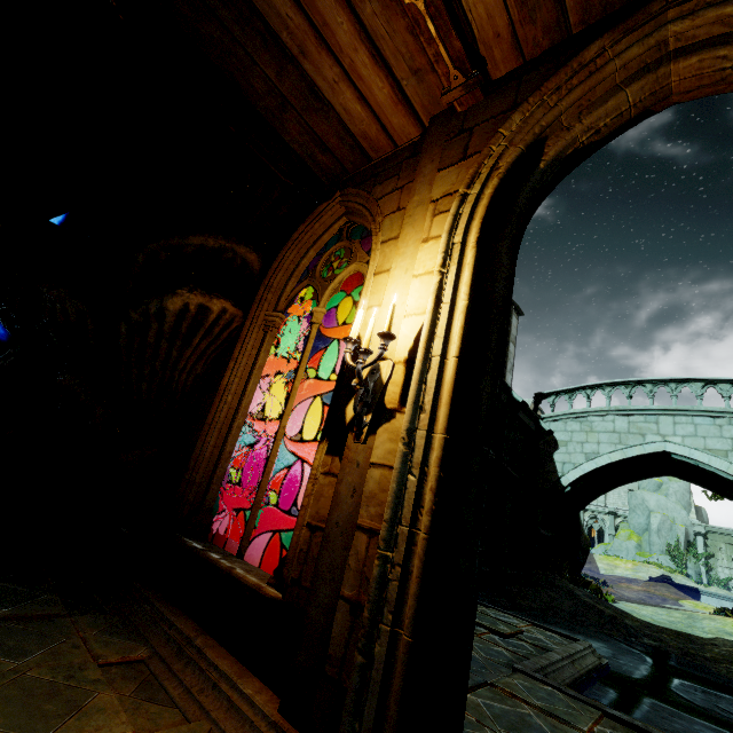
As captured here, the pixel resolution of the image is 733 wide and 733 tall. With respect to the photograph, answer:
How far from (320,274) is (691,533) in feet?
167

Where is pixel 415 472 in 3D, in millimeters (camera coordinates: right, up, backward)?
(284, -619, -2141)

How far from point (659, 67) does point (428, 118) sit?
6.47 feet

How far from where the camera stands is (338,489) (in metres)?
2.48

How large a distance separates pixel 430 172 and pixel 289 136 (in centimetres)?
209

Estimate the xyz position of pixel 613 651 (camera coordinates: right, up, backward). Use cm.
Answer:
(515, -594, -765)

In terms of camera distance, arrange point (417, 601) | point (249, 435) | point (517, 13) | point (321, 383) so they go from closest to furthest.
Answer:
point (417, 601) < point (517, 13) < point (249, 435) < point (321, 383)

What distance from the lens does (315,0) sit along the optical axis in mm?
3148

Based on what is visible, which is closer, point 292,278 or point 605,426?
point 292,278

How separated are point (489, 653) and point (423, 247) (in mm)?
4744

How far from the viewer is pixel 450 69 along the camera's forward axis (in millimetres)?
3174

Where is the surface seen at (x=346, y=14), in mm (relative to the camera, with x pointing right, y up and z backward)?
(-174, 3061, -3186)

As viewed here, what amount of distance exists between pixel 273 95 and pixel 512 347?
54.7ft

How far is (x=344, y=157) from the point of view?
178 inches

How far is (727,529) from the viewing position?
36.6 metres

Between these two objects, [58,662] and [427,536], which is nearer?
[427,536]

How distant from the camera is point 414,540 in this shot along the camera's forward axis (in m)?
2.02

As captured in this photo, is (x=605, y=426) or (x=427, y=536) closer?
(x=427, y=536)

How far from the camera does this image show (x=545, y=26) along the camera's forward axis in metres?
2.95

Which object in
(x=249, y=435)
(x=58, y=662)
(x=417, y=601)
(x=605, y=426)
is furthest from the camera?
(x=605, y=426)

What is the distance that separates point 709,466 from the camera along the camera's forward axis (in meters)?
11.8

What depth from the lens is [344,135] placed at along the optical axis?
425cm

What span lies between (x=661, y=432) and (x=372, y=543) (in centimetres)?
1499
